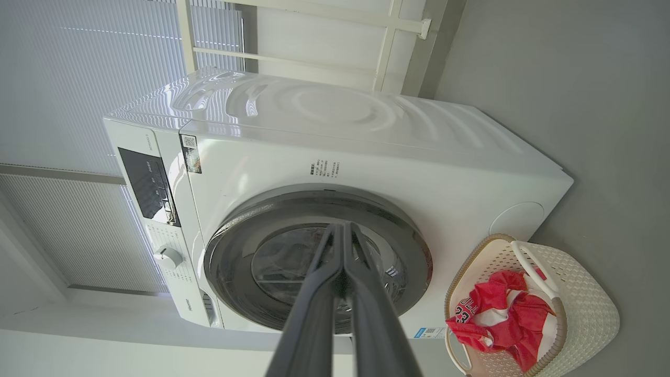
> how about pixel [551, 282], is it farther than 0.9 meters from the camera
no
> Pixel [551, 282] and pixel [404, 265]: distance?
0.25 meters
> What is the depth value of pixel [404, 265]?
0.55 meters
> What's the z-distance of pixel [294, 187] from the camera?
0.45 meters
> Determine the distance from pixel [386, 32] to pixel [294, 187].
1.01 meters
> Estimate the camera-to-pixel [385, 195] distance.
0.47 meters
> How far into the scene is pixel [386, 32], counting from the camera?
1.09 meters
